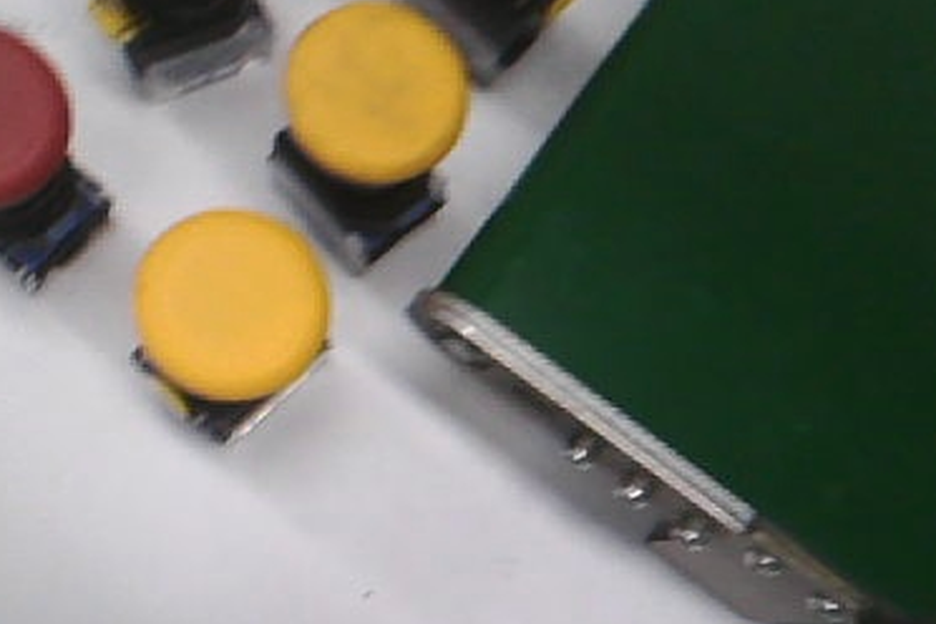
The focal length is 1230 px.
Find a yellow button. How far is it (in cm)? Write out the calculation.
Position in the image: (378, 94)
Edge pixels: (288, 94), (469, 94)
Size in the image = 469 - 288 = 181 px
Actual size: about 3.7 cm
Depth = focal length * actual size / size in the image = 1230 * 3.7 / 181 = 25.1 cm
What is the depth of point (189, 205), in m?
0.32
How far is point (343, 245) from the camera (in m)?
0.30
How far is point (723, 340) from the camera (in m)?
0.25
